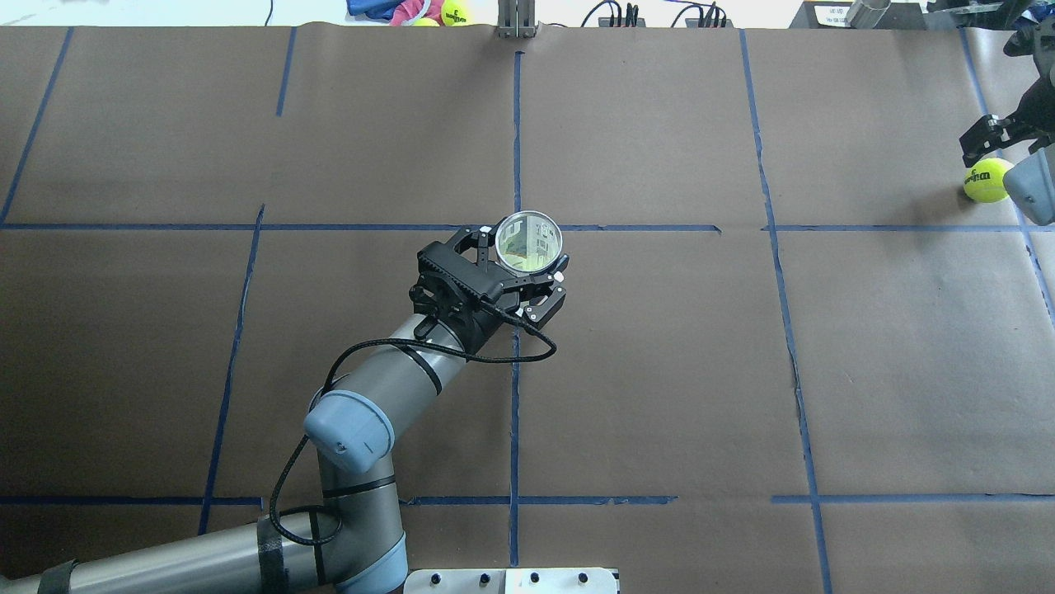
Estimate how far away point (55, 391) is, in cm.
79.6
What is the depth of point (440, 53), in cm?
102.0
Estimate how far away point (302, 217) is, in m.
0.899
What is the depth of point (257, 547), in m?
0.543
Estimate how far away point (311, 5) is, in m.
1.194
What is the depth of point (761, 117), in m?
0.975
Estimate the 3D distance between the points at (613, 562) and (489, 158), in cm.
62.3
